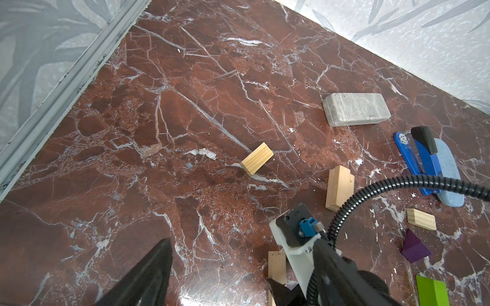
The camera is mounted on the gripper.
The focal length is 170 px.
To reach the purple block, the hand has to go right.
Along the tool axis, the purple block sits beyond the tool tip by 159 mm.
